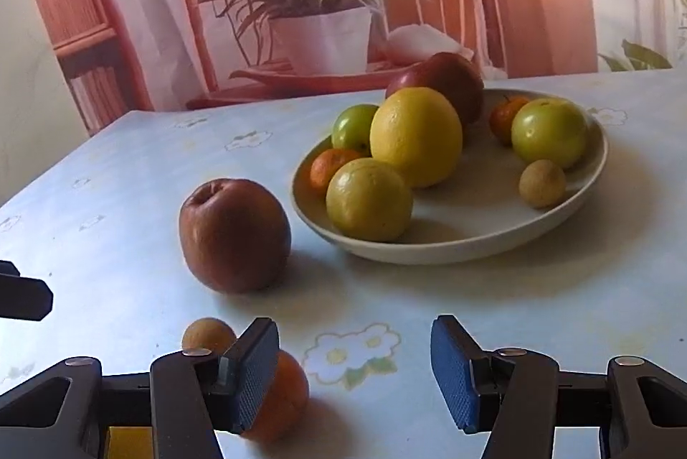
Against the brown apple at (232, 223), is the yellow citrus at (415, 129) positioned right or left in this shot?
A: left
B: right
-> B
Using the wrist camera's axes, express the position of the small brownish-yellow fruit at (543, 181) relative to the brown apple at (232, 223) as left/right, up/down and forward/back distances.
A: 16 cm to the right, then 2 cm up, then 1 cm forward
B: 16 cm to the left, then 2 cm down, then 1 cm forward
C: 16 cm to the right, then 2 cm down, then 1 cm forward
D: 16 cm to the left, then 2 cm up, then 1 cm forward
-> A
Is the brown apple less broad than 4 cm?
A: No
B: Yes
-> A
